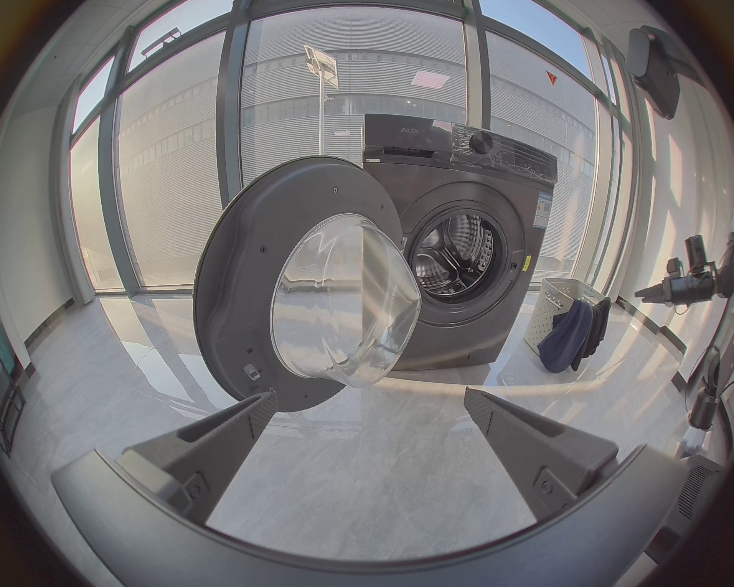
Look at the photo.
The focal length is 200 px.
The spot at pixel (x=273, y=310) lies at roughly 23 centimetres from the camera.
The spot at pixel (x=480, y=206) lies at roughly 47 centimetres from the camera.
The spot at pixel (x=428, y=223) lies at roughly 49 centimetres from the camera.
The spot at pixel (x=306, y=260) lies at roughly 25 centimetres from the camera.
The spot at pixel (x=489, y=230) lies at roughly 54 centimetres from the camera.
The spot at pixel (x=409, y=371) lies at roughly 77 centimetres from the camera.
